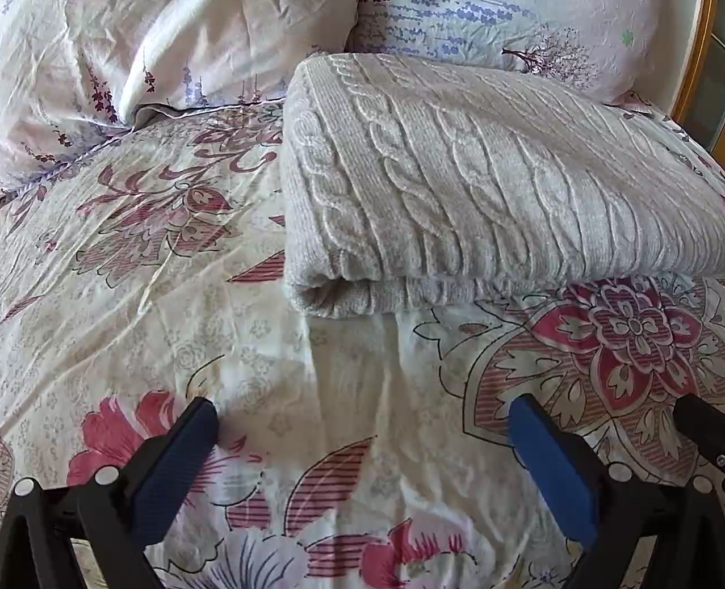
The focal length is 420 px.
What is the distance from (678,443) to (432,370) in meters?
0.12

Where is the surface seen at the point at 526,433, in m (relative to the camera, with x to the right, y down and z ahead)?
(0.048, 0.040, 0.102)

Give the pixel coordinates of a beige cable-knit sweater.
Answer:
[480, 185]

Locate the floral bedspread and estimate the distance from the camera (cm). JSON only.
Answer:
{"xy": [112, 303], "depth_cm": 17.2}

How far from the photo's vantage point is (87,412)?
0.439 ft

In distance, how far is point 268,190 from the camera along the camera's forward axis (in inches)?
9.36

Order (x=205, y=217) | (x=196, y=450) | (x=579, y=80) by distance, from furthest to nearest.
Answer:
1. (x=579, y=80)
2. (x=205, y=217)
3. (x=196, y=450)

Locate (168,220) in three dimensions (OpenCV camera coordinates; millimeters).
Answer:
(-121, -48, 223)

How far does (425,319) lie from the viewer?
0.15 metres

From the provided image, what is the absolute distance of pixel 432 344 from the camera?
0.14m

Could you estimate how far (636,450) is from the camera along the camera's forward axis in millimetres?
114

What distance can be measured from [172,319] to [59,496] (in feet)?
0.37

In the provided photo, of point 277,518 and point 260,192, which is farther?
point 260,192

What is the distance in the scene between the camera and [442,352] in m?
0.14

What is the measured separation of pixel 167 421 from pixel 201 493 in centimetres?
3.4

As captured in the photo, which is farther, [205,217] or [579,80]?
[579,80]

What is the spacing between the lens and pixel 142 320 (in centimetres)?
16.5

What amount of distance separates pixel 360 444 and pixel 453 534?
0.04 m

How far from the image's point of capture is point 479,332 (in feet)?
0.48
